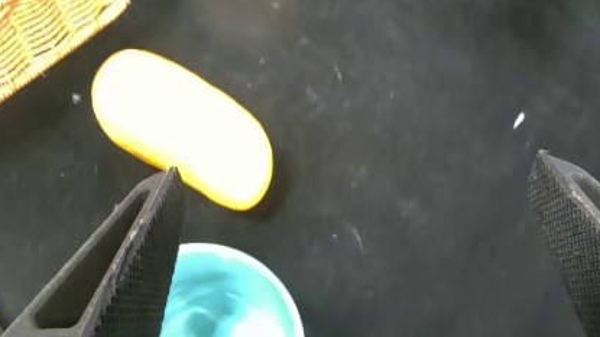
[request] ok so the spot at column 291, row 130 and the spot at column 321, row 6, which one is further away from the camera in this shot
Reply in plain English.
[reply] The spot at column 321, row 6, it's more distant.
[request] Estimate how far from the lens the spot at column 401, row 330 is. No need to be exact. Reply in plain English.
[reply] Roughly 0.27m.
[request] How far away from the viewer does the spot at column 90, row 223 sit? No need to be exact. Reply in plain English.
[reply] It's 0.27m away.
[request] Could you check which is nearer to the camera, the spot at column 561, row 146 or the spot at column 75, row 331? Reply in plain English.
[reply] Pretty sure it's the spot at column 75, row 331.
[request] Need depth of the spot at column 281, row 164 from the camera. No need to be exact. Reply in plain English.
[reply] 0.31m or so.
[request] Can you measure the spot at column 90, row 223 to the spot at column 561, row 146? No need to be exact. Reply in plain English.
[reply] Around 0.33m, point to point.
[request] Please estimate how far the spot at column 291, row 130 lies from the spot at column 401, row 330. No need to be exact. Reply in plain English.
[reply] It's about 0.15m.
